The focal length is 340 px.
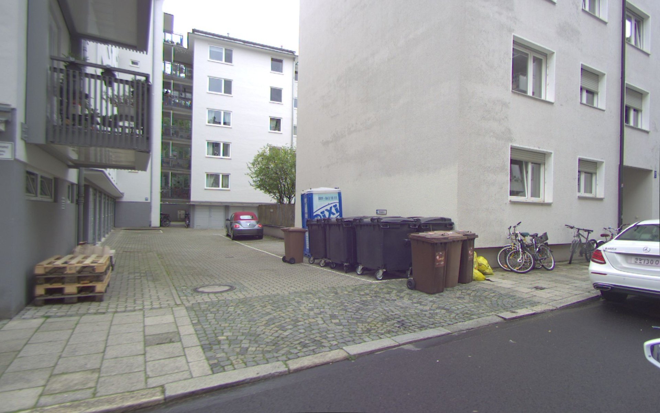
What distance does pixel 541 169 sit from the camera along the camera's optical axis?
33.3 ft

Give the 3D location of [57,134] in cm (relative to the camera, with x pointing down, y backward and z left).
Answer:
(-100, -472, 383)

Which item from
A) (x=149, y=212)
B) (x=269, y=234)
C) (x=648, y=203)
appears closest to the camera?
(x=648, y=203)

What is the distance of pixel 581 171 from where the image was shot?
38.3ft

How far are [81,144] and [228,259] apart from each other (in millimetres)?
6457

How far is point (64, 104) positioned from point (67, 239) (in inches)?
148

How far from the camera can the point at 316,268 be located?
8.87 m

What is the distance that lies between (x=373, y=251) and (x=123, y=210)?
2663cm

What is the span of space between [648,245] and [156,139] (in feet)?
103

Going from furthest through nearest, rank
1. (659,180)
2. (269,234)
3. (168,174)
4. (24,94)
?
(168,174), (269,234), (659,180), (24,94)

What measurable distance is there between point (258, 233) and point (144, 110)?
566 inches

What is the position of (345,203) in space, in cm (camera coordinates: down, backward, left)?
(-21, -1253, -47)

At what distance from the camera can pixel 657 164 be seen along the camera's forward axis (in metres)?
13.7

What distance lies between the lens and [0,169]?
4136 mm

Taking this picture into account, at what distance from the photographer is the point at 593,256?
223 inches

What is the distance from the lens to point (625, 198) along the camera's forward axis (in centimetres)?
1381

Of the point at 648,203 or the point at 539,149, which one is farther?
the point at 648,203

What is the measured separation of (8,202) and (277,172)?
16.7m

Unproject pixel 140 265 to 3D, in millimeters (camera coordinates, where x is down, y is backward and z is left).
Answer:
(1352, -8406, 4761)

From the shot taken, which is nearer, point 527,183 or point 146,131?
point 146,131

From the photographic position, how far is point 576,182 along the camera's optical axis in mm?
11220

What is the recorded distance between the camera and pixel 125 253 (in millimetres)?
10719

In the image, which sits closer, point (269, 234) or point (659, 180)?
point (659, 180)
